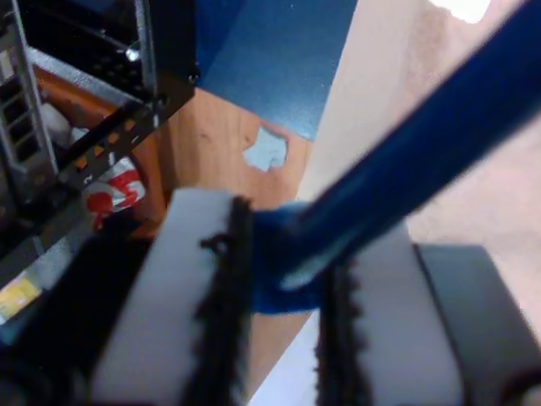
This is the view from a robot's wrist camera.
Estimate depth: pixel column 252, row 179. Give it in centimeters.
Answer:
The estimated depth of pixel column 252, row 179 from the camera is 185.6 centimetres.
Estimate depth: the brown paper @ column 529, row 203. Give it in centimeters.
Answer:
The distance between the lens and the brown paper @ column 529, row 203 is 33.8 centimetres.
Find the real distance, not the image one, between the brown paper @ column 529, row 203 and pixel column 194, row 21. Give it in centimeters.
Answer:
In the real scene, the brown paper @ column 529, row 203 and pixel column 194, row 21 are separated by 25.2 centimetres, point to point.
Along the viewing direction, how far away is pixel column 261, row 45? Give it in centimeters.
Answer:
Pixel column 261, row 45 sits 45.5 centimetres from the camera.
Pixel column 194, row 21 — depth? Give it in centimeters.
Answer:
Looking through the camera, pixel column 194, row 21 is about 47.4 centimetres away.
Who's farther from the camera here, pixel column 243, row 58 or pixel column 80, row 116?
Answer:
Comparing how far pixel column 243, row 58 and pixel column 80, row 116 are from the camera, the farther is pixel column 80, row 116.
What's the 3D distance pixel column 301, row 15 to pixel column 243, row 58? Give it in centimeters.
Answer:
The direct distance between pixel column 301, row 15 and pixel column 243, row 58 works out to 6.3 centimetres.
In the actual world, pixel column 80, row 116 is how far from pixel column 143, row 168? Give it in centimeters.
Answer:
The straight-line distance between pixel column 80, row 116 and pixel column 143, row 168 is 21.2 centimetres.
